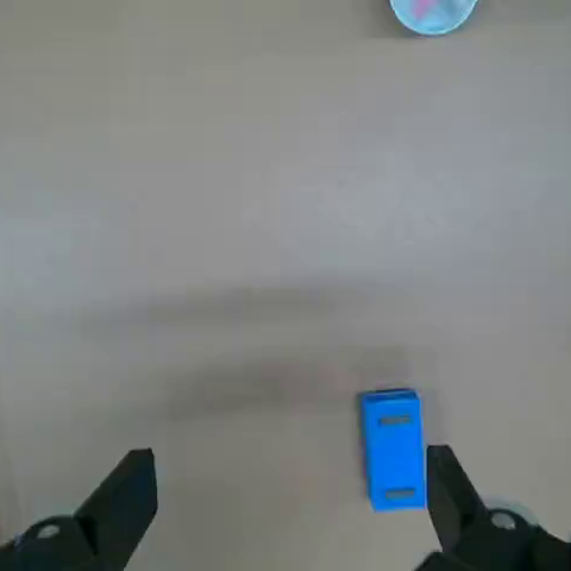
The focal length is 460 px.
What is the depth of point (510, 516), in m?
0.094
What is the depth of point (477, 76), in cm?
43.6
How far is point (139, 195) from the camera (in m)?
0.456
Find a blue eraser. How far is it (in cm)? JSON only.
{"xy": [391, 413], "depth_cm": 43.2}
